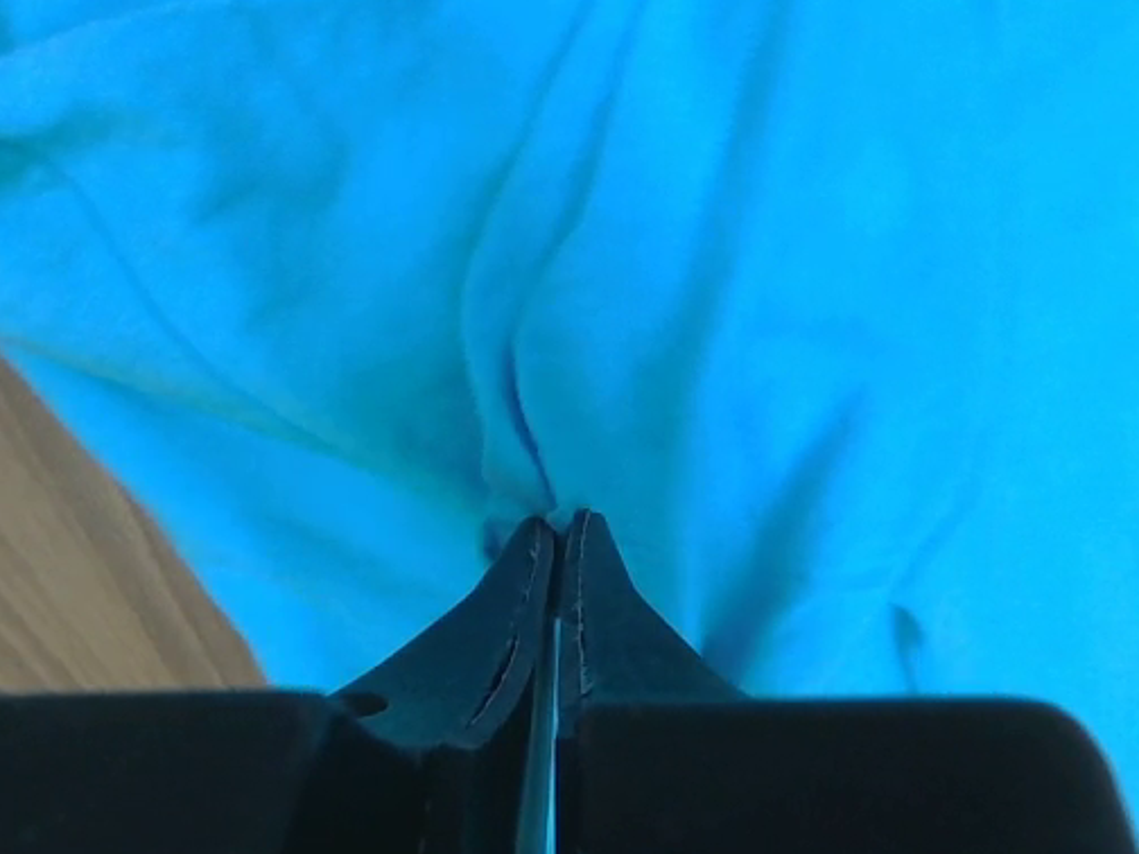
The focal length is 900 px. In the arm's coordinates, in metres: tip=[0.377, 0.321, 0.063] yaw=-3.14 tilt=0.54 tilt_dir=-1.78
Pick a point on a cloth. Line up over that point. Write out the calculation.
Cloth: at (780, 222)
Where the gripper would land: (556, 490)
Gap right in the image ≈ 0.041 m
Gap up in the image ≈ 0.048 m
Image right, in the arm's axes = (cos(yaw), sin(yaw)) = (cos(-3.14), sin(-3.14)) = (-1.000, -0.002)
Image up, in the arm's axes = (-sin(yaw), cos(yaw)) = (0.002, -1.000)
Move = gap right × image right + gap up × image up = 0.041 × (-1.000, -0.002) + 0.048 × (0.002, -1.000) = (-0.041, -0.048) m
Target = tip + move = (0.377, 0.321) + (-0.041, -0.048) = (0.336, 0.273) m
Distance to move = √((-0.041)² + (-0.048)²) = 0.063 m
Lined up before the move (within 0.02 m)? 0.063 ≥ 0.02, so no
